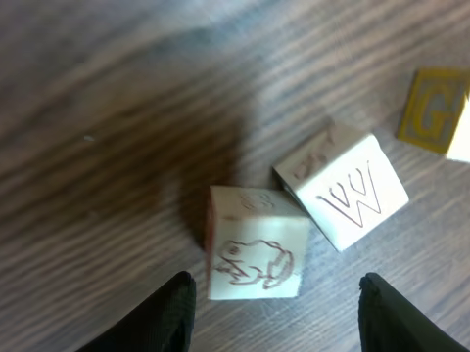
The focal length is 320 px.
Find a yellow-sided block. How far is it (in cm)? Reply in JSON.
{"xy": [441, 88], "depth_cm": 11.1}
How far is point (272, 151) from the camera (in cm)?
12.2
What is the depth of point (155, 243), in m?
0.123
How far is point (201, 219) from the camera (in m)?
0.124
